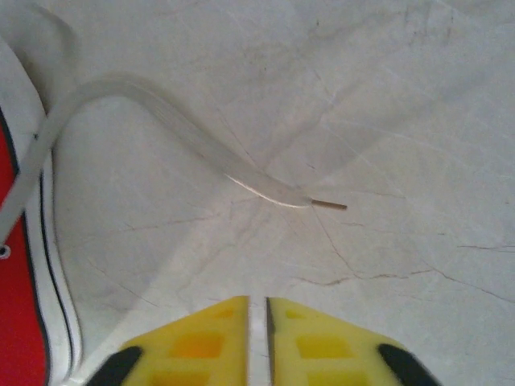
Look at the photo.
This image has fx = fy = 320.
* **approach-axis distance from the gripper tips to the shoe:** 66 millimeters.
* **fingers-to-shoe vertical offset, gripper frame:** Down by 91 millimeters.
